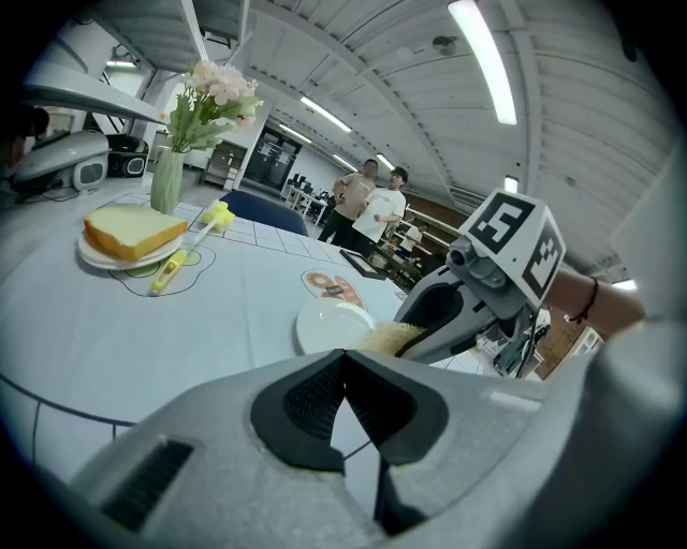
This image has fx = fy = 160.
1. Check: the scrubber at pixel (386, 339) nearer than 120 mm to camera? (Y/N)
N.
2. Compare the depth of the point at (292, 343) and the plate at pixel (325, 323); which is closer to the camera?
point at (292, 343)
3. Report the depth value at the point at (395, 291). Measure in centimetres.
50.3
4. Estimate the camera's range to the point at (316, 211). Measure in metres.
4.802
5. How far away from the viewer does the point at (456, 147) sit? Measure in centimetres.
211.6
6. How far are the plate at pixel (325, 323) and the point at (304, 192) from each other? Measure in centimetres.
524.0
